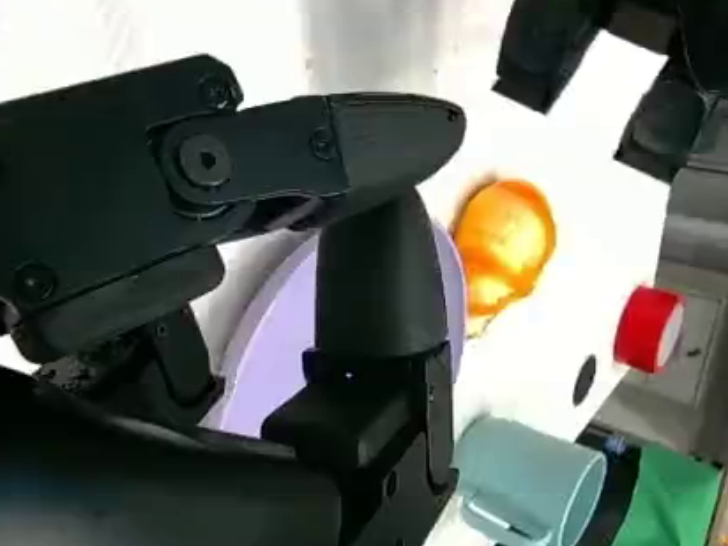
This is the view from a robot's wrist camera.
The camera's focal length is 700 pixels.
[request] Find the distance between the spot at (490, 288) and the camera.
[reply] 42.4 cm
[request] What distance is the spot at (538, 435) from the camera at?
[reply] 51.2 cm
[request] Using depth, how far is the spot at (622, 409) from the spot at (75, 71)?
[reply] 237.3 cm
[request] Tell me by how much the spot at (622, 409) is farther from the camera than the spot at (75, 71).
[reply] 210.5 cm
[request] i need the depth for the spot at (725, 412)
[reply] 210.1 cm
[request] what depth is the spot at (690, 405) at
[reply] 216.2 cm
